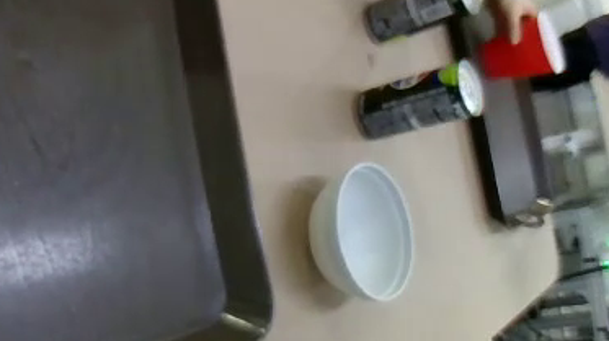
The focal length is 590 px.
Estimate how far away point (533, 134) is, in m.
1.048
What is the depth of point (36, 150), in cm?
28.1
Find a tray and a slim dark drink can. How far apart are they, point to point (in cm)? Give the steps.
Tray: pixel (53, 232), depth ≈ 28.3 cm
Slim dark drink can: pixel (441, 95), depth ≈ 51.6 cm
Offset across the image ≈ 25.8 cm
Depth offset = 51.6 − 28.3 = 23.3 cm
Distance = √(offset across the image² + depth offset²) = √(25.8² + 23.3²) = 34.8 cm
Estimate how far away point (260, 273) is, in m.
0.384
